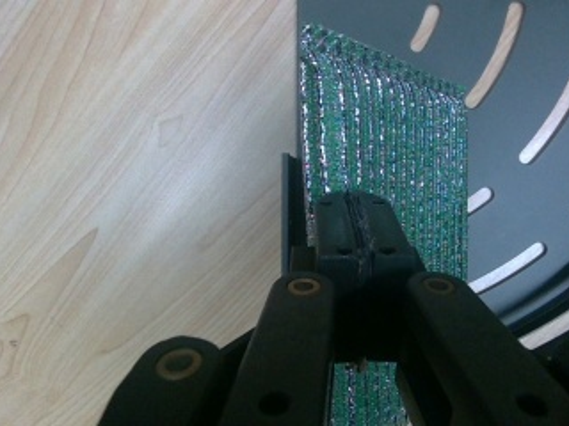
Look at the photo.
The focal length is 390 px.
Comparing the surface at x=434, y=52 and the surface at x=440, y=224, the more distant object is the surface at x=434, y=52.
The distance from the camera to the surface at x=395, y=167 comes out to 6 inches.
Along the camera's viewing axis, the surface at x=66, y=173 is 9 inches out.
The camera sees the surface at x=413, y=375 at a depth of 3 inches.
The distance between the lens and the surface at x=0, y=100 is 9 inches.
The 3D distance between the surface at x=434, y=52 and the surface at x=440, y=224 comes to 4 inches.
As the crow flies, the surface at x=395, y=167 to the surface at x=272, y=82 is 4 inches.
